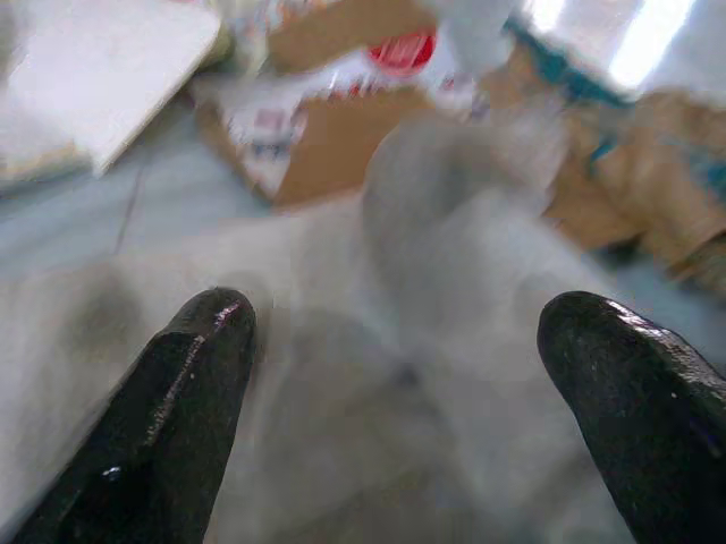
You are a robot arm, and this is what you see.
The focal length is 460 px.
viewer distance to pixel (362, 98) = 19.9 centimetres
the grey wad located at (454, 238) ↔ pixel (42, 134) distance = 15.8 centimetres
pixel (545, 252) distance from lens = 11.9 centimetres
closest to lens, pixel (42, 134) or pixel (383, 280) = Pixel (383, 280)
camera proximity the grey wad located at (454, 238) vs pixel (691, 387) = Pixel (691, 387)
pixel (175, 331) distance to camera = 7.6 centimetres
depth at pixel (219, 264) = 11.6 centimetres
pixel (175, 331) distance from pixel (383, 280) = 5.4 centimetres
